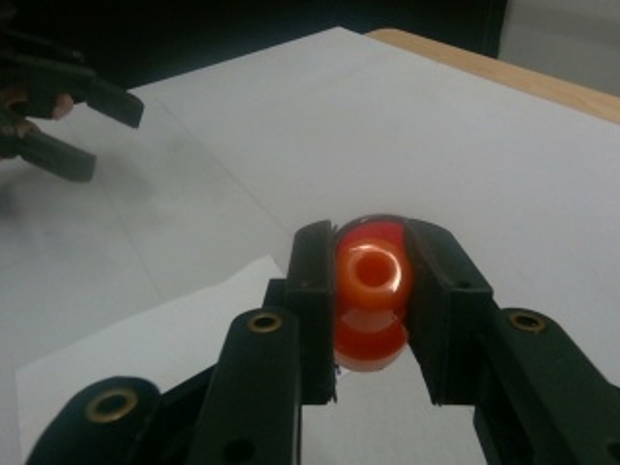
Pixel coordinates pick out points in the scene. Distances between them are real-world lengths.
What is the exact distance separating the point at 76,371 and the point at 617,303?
0.29 metres

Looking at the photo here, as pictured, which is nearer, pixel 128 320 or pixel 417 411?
pixel 417 411

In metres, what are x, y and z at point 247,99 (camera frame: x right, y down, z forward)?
(-0.067, -0.144, 0.459)

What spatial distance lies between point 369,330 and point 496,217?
0.22 meters

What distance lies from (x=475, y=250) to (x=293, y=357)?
0.745 ft

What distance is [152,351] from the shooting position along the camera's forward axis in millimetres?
233

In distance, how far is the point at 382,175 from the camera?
0.33 m

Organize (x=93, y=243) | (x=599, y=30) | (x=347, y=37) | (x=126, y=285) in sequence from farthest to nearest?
(x=599, y=30)
(x=347, y=37)
(x=93, y=243)
(x=126, y=285)

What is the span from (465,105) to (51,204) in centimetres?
37.9

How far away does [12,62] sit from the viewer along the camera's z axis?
0.29 m

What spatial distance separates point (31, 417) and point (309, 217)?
19.2cm

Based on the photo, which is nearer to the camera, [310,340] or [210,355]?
[310,340]

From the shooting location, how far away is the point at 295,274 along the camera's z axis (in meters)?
0.08

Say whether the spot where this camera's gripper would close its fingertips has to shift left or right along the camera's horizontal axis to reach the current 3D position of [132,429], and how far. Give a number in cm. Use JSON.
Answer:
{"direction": "left", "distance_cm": 3.7}

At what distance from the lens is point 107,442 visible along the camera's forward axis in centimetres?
5.1

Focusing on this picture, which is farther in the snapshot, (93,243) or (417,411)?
(93,243)

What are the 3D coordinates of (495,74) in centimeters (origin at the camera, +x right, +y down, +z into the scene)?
(22.1, -18.8, 48.8)

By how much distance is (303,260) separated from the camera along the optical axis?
0.09 meters

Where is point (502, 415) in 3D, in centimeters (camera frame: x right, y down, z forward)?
(3.1, 2.9, 6.5)

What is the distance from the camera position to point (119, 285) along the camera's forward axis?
0.899 ft

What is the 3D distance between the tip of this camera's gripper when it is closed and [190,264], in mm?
193

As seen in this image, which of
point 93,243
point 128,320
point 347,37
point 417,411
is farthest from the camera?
point 347,37

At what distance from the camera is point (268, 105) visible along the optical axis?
1.458 ft

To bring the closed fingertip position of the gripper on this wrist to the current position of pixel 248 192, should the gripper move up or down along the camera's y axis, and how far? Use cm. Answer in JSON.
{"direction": "up", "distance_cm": 3.8}

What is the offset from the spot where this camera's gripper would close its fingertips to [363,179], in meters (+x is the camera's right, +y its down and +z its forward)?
(0.028, -0.049, 0.220)

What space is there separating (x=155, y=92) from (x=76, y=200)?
0.20 meters

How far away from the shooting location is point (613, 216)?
270 millimetres
